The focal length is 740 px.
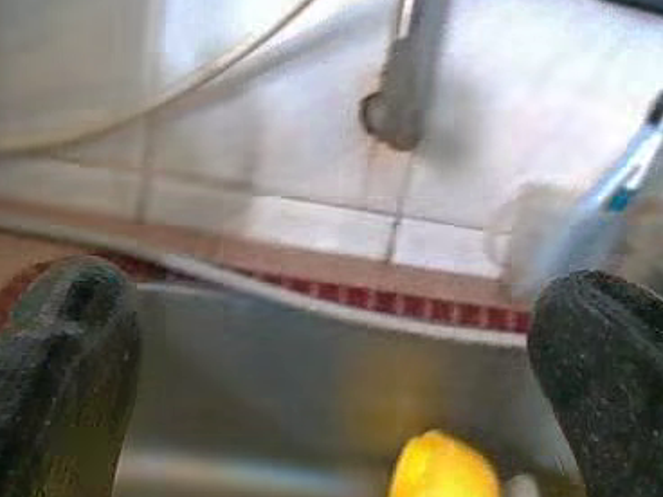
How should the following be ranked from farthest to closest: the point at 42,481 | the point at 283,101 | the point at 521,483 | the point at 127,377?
the point at 283,101, the point at 521,483, the point at 127,377, the point at 42,481

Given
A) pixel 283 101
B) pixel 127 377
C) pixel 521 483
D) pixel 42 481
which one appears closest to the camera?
pixel 42 481

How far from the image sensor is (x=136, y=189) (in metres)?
0.517

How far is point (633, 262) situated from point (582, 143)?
0.098 meters

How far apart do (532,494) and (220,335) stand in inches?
8.23

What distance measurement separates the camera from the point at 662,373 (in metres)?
0.078

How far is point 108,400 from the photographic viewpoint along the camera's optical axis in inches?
3.34

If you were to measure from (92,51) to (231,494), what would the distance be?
1.028 feet

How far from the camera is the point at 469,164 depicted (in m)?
0.532

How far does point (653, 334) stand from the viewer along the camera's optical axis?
3.27 inches

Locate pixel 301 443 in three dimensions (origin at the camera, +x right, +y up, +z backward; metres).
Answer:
(-0.021, -0.134, -0.497)

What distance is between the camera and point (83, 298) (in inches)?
3.35

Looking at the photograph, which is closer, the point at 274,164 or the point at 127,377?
the point at 127,377

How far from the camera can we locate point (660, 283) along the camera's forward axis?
1.540ft

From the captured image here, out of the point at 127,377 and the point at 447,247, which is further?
the point at 447,247

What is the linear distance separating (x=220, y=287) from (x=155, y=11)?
0.190 meters

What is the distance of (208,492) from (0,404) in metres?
0.443

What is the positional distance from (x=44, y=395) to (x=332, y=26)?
0.458 meters

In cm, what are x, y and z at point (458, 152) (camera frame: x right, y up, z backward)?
(9.0, 6.9, -52.9)

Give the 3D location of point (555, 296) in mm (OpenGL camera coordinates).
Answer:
(31, -7, -103)

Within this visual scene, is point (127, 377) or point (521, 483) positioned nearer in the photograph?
point (127, 377)

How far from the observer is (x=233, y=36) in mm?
491

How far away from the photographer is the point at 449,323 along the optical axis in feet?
1.557
